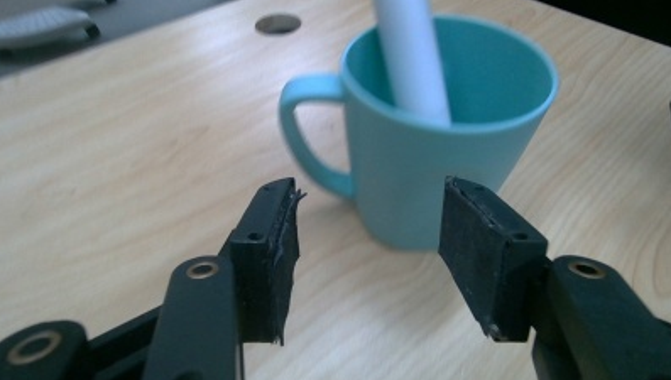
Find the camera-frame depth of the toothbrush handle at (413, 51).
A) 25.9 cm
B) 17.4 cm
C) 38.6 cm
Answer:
B
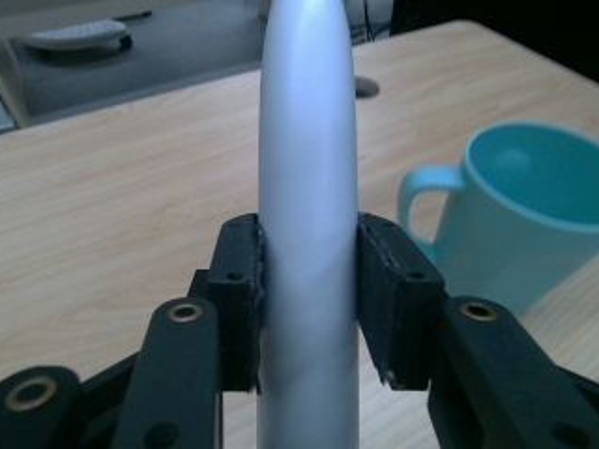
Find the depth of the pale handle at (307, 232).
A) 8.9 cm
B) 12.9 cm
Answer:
A
